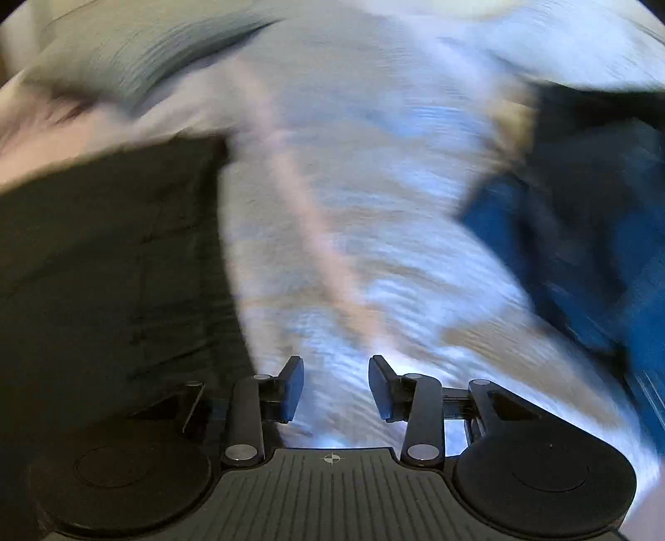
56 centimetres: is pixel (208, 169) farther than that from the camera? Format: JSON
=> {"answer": false}
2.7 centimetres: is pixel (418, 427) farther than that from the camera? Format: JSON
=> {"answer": true}
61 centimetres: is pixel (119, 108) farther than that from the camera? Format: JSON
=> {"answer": false}
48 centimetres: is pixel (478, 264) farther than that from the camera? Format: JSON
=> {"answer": false}
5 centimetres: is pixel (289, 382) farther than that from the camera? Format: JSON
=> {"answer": true}
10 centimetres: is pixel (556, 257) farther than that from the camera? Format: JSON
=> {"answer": true}
